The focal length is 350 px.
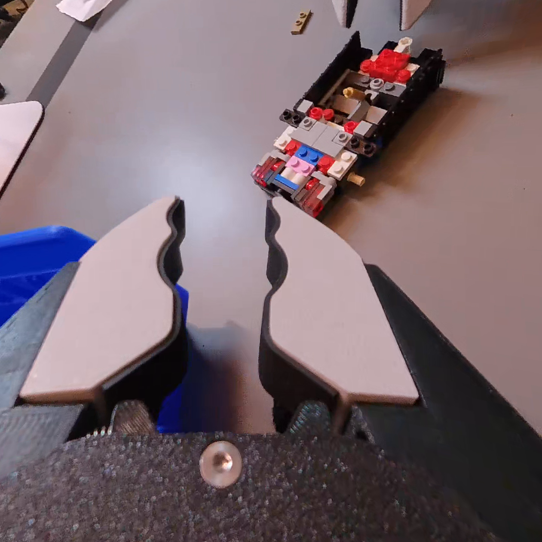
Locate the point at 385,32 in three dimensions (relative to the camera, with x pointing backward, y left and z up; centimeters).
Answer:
(-23.3, -7.8, 16.8)

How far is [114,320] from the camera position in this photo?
7.3 centimetres

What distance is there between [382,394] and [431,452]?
0.010m

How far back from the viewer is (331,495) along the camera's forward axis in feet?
0.171

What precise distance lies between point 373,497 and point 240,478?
0.018 m

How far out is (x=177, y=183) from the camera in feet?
0.800

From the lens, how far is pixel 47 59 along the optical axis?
365mm

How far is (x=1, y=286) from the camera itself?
0.528 ft

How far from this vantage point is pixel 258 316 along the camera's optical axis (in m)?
0.197

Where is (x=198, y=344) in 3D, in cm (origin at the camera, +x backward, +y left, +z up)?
(-20.2, 4.3, -4.0)

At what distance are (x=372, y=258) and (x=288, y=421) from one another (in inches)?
3.55

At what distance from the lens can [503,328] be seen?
167mm

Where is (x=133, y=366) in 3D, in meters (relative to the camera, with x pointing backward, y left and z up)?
(-0.066, 0.027, -0.018)

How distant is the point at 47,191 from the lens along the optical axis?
28.4 centimetres

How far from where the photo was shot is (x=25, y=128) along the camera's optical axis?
32.2 centimetres
